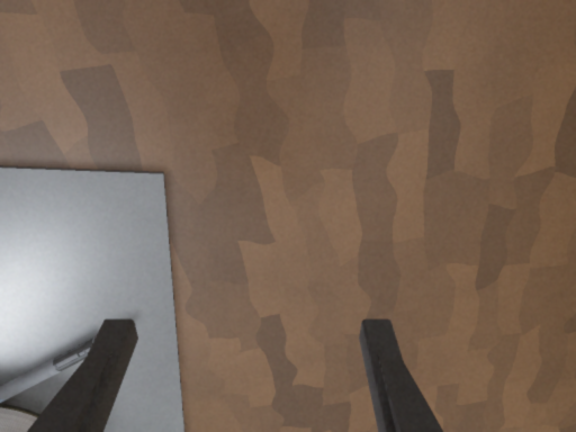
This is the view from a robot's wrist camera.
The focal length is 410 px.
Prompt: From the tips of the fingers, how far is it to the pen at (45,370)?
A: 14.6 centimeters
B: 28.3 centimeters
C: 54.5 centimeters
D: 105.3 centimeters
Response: A

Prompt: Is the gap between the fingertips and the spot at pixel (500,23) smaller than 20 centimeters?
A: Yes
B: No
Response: A

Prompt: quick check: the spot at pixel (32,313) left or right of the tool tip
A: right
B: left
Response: B

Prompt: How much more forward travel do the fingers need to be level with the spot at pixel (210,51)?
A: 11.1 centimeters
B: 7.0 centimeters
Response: B

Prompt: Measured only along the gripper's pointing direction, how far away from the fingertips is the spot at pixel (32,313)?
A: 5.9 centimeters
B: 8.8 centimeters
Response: A

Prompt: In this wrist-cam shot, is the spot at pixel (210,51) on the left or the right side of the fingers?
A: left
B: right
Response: A

